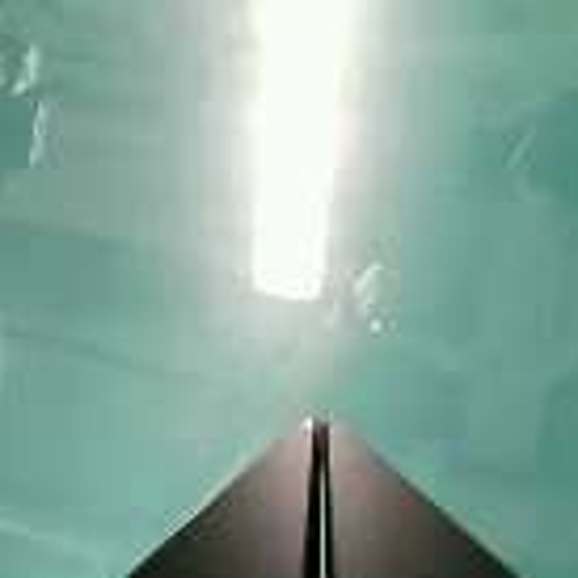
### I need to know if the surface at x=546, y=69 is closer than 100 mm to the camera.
Nope.

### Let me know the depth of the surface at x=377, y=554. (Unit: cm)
11.4 cm or so.

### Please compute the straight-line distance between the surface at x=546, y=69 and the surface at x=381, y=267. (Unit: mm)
approx 68 mm

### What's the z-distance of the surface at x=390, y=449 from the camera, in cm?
Around 28.8 cm.

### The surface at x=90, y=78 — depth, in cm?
Estimated at 27.7 cm.

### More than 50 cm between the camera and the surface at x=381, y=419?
Nope.

